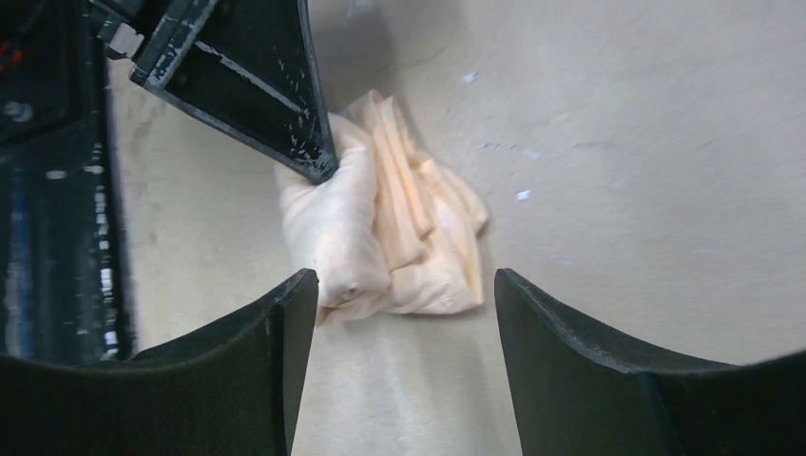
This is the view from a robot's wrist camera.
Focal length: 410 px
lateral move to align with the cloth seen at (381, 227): 1.2 centimetres to the left
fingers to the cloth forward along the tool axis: 4.3 centimetres
